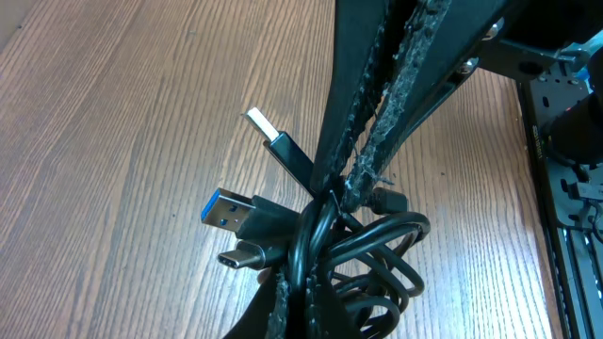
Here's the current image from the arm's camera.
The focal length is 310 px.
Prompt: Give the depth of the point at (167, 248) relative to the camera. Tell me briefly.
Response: The camera is separated from the point at (167, 248) by 0.330 m.

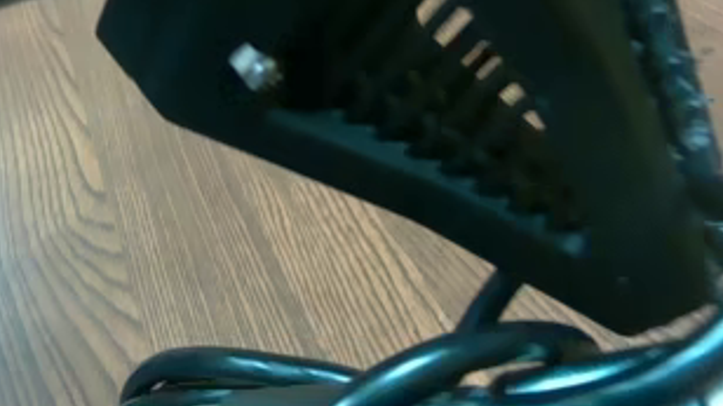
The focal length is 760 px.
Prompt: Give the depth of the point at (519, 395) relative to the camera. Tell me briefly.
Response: The camera is separated from the point at (519, 395) by 0.103 m.

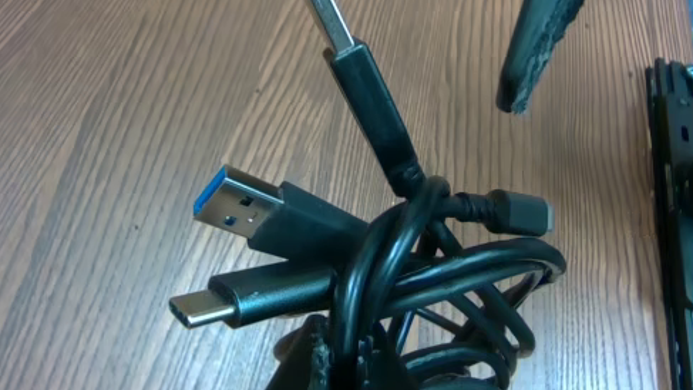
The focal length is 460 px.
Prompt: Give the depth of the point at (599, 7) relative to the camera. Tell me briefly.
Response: The camera is separated from the point at (599, 7) by 0.493 m.

